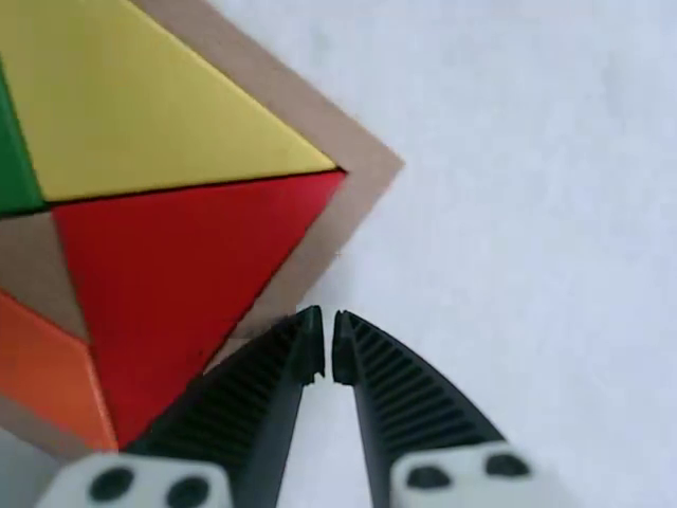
### I'd like the distance from the camera to point [416, 262].
4.9 inches.

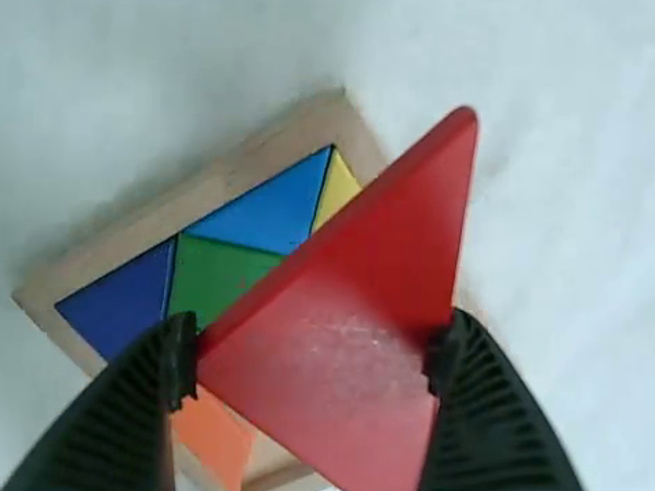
### I'd like the distance from the camera to point [11, 432].
8.9 inches.

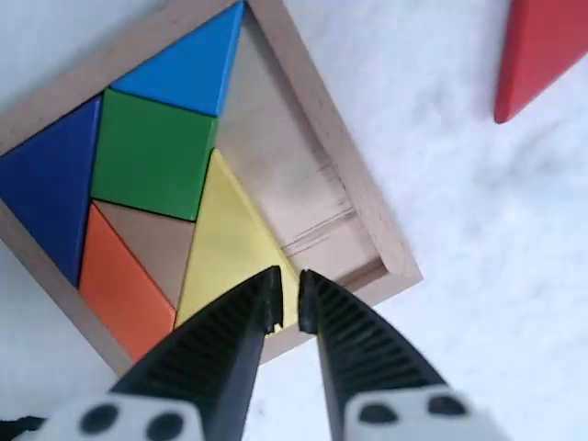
### I'd like the distance from the camera to point [422, 45].
5.3 inches.

